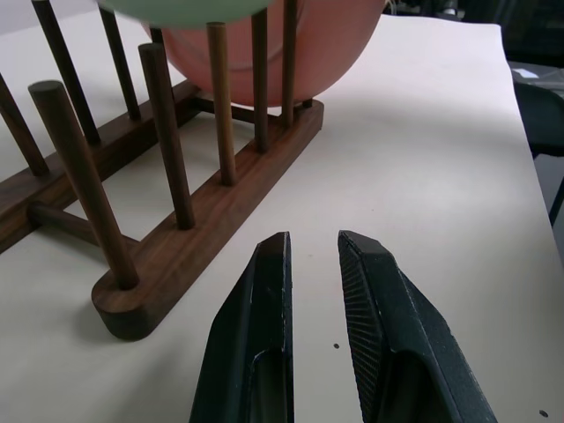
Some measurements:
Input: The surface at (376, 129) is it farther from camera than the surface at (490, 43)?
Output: No
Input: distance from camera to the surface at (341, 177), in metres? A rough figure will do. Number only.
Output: 0.23
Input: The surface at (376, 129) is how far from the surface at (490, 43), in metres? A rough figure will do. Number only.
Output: 0.35
